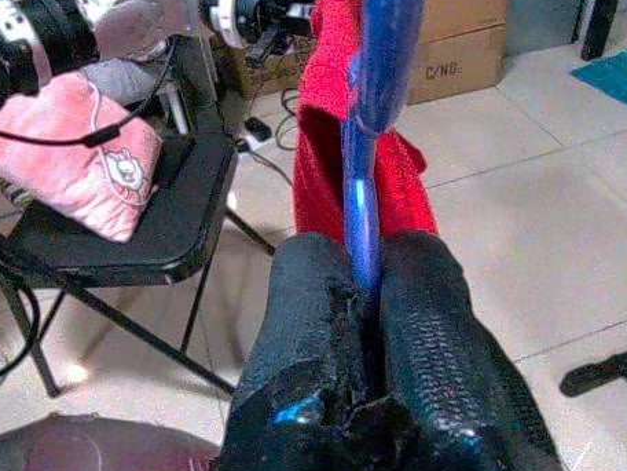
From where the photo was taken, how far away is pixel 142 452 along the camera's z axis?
0.40m

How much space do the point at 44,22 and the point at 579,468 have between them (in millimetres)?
964

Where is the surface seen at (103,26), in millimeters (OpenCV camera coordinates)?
(-157, -157, 415)

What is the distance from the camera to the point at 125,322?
2.994 feet

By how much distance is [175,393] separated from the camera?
1.09 metres

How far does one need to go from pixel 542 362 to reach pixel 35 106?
96.4 centimetres

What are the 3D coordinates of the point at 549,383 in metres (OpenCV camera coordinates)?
(0.427, 0.266, 1.005)

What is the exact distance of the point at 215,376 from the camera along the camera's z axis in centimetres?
99.4

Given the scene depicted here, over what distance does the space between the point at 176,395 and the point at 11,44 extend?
83.4 centimetres

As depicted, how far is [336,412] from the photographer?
0.202 feet

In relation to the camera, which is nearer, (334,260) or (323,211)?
(334,260)

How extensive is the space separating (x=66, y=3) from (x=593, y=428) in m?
0.98

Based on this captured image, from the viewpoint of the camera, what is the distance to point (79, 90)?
2.837 feet

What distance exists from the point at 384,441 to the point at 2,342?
1.39 meters

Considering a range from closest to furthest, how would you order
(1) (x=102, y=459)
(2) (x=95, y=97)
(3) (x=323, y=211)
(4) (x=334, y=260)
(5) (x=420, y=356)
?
(5) (x=420, y=356)
(4) (x=334, y=260)
(3) (x=323, y=211)
(1) (x=102, y=459)
(2) (x=95, y=97)

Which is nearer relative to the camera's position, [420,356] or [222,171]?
[420,356]

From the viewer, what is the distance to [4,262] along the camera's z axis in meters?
0.83

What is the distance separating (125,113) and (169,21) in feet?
1.60

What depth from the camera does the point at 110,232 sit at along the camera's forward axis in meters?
0.88

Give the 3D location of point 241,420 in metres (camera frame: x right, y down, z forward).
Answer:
(-0.008, 0.021, 0.063)

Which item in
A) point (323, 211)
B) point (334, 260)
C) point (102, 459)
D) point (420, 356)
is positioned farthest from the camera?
point (102, 459)

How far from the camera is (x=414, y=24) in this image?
64 millimetres

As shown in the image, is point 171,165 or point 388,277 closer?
point 388,277
